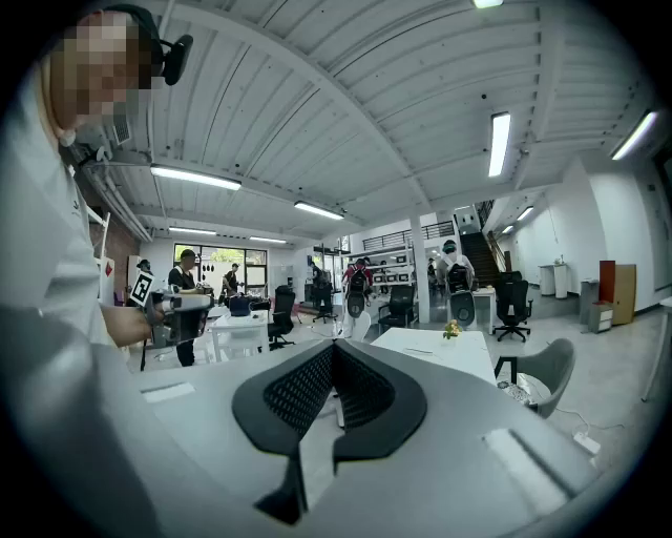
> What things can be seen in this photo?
There are several people, white tables, office chairs, a small bunch of yellow flowers, ceiling lights, a staircase and black gripper fingers.
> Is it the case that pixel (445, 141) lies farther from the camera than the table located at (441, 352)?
Yes
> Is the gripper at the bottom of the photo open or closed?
It looks at least partly open
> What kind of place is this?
A large, open indoor workspace
